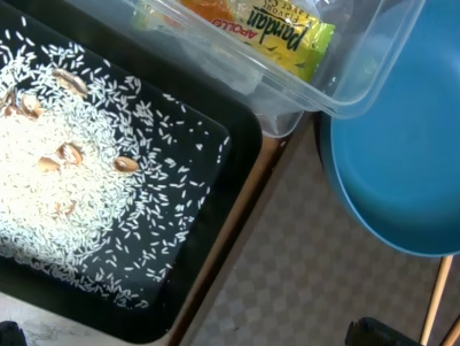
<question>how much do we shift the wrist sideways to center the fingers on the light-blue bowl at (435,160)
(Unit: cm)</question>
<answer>Roughly 23.2 cm to the right.</answer>
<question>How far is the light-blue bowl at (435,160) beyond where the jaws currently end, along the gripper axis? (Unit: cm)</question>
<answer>Looks like 25.5 cm.</answer>
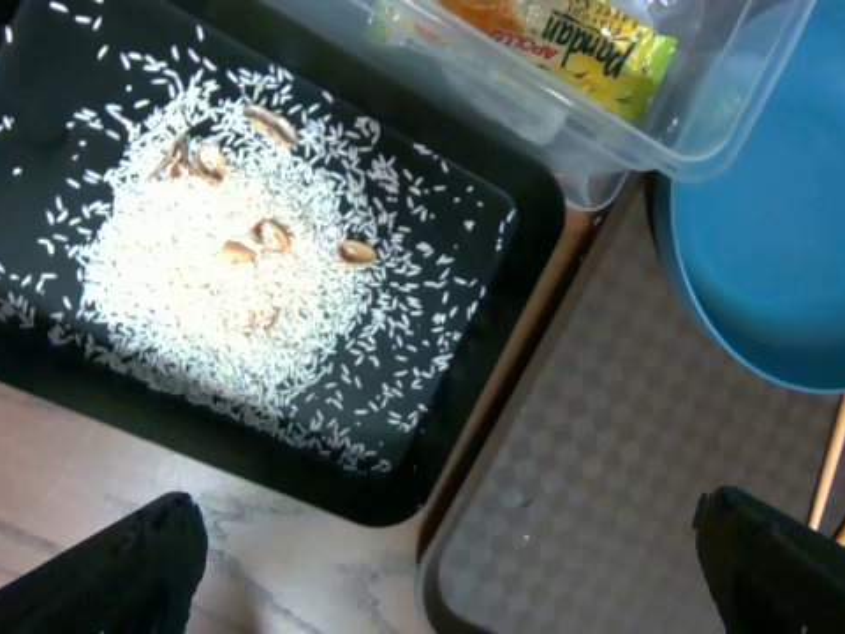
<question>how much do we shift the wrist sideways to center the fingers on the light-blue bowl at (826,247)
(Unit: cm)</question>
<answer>Roughly 22.9 cm to the right.</answer>
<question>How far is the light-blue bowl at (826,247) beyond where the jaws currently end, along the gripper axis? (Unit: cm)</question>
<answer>Looks like 25.4 cm.</answer>
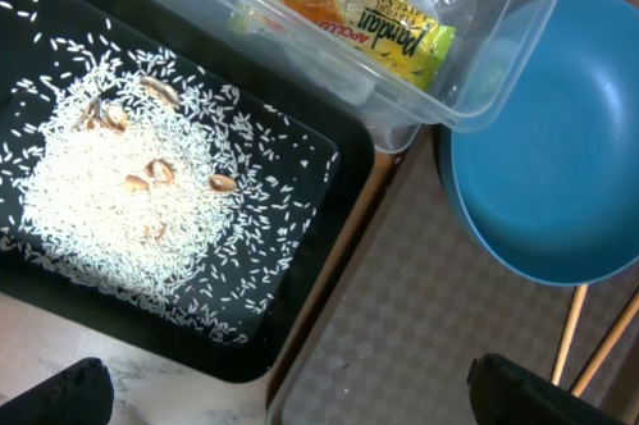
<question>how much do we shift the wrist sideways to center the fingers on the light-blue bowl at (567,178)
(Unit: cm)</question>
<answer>Roughly 23.2 cm to the right.</answer>
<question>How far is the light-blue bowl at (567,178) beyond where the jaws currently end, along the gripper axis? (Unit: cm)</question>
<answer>Looks like 25.5 cm.</answer>
